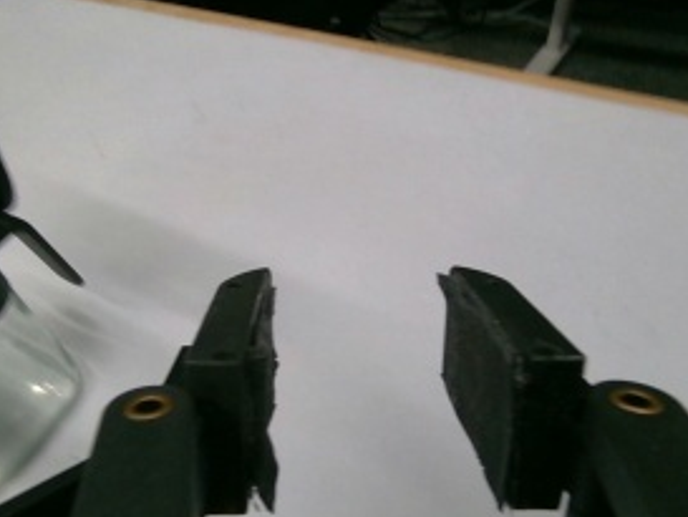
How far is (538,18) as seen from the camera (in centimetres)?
180.8

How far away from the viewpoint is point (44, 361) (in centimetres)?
23.8

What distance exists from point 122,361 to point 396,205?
16.7 cm

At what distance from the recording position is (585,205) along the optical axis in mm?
305

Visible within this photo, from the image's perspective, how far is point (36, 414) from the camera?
9.13 inches

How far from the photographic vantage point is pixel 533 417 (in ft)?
0.239

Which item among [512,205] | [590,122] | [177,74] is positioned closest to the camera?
[512,205]

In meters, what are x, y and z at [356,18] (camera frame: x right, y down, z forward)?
(0.038, -0.777, 1.802)

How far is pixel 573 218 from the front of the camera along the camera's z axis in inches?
11.80

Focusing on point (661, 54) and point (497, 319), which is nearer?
point (497, 319)

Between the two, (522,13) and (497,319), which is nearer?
(497,319)

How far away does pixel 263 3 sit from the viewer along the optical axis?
157.0 cm

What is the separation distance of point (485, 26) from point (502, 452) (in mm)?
1935

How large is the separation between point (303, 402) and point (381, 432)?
0.036m

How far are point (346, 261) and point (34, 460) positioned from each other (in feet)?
0.556

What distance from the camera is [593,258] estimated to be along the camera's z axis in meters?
0.280

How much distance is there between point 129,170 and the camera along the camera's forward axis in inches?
13.70

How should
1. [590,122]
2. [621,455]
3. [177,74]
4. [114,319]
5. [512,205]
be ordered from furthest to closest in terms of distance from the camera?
[177,74], [590,122], [512,205], [114,319], [621,455]

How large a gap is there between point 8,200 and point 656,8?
203.6cm

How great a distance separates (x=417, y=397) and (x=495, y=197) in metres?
0.133

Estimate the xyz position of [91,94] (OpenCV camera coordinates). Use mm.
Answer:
(-195, -126, 415)

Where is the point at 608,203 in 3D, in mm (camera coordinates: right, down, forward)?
(143, -30, 306)
